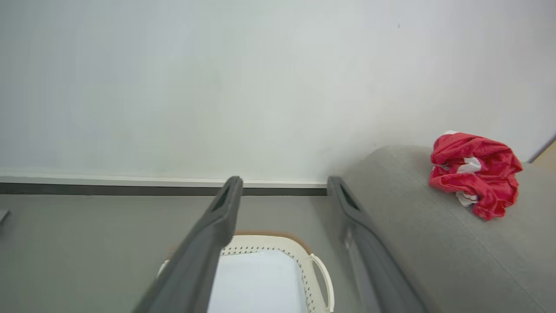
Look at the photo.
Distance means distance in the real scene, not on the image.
* **measured distance the point at (158, 98) to the point at (72, 191):** 14.7 inches
* **the point at (265, 15) / the point at (368, 98) distance:** 14.6 inches
* **the point at (368, 98) camera depth:** 24.7 inches
* **spatial distance the point at (382, 152) to the point at (69, 157):** 32.1 inches
* **depth to the point at (382, 152):** 23.4 inches
* **the point at (265, 15) distance from lens:** 17.0 inches
